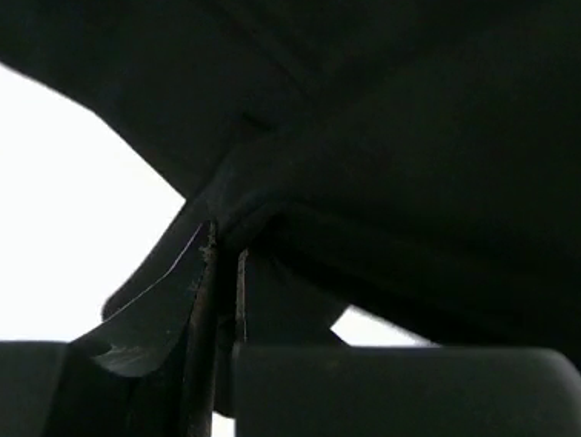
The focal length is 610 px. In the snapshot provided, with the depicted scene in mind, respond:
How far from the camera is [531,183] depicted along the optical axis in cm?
20.0

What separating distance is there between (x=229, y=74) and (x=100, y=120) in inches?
2.67

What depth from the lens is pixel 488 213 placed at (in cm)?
20.3

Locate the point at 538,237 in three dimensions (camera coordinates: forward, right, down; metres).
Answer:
(0.203, 0.081, 0.006)

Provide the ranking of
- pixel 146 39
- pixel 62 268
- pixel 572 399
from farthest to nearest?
pixel 62 268 → pixel 146 39 → pixel 572 399

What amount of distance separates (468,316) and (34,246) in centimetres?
19.7

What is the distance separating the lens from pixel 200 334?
0.087 meters

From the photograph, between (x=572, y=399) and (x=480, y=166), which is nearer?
(x=572, y=399)

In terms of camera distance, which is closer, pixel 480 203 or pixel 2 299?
pixel 480 203

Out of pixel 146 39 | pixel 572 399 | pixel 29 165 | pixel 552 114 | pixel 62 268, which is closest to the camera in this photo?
pixel 572 399

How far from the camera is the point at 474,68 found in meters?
0.192

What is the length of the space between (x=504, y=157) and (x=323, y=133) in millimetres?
59

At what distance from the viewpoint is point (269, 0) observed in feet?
0.656

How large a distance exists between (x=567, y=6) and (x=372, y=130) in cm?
6.9

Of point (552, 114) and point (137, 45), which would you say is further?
point (137, 45)

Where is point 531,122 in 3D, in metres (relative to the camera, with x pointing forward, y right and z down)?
(0.195, 0.077, -0.031)

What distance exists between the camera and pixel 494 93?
194mm

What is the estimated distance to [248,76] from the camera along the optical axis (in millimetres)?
209

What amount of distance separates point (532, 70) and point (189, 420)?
16.3cm

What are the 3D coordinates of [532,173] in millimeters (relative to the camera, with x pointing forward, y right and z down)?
(199, 78, -15)

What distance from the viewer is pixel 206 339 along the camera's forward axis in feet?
0.296

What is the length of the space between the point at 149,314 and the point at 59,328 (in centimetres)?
23.9

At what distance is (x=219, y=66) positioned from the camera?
8.26 inches
